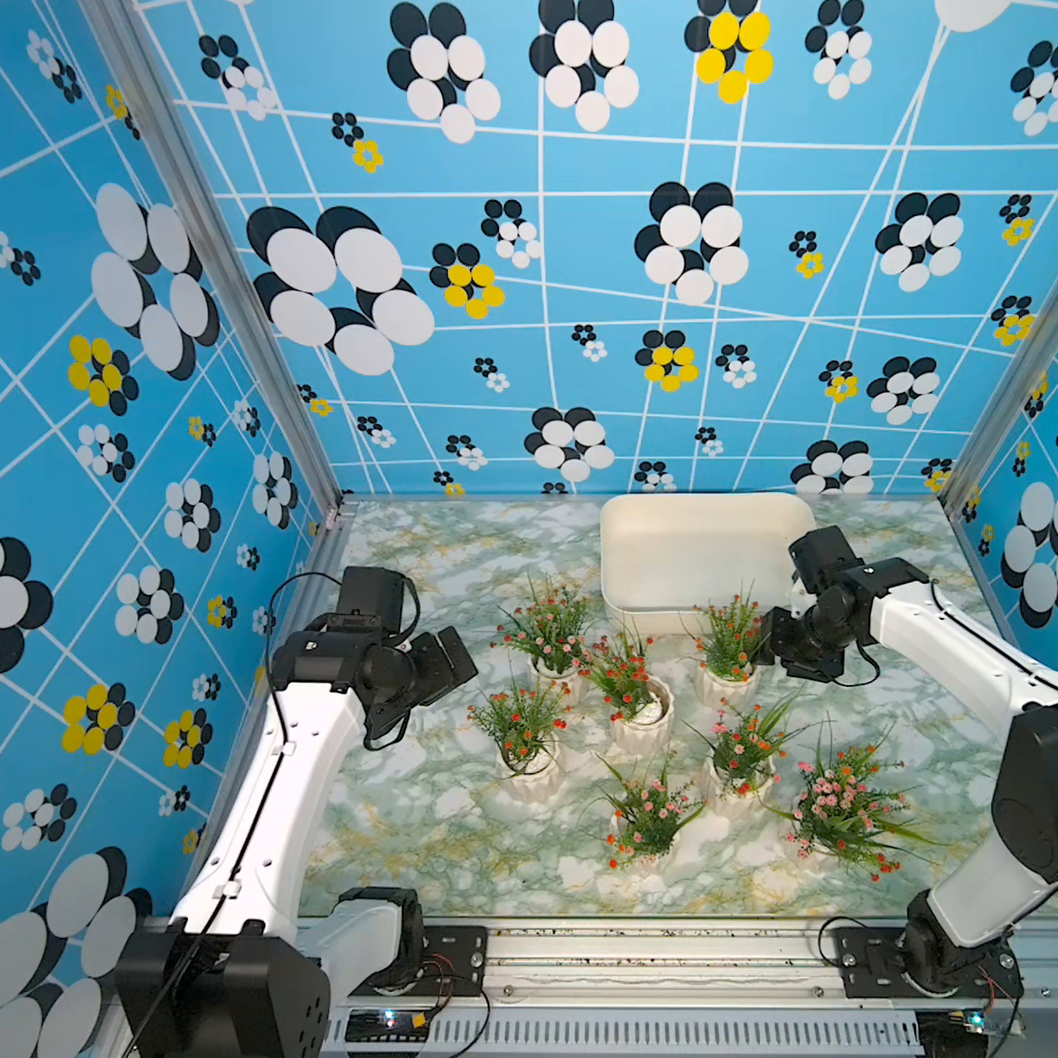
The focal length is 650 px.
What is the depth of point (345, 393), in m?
1.091
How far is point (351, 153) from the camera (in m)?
0.820
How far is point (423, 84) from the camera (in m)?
0.769
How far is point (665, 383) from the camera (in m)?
1.084
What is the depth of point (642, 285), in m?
0.946
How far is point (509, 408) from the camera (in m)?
1.099
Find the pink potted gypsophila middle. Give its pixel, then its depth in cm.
(741, 771), 78.8 cm
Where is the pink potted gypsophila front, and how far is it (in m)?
(649, 812), 0.737 m
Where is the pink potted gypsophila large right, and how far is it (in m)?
(845, 808), 0.717 m
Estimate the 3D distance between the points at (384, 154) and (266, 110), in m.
0.138
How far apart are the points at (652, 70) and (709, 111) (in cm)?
8.2
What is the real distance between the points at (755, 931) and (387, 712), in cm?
51.2
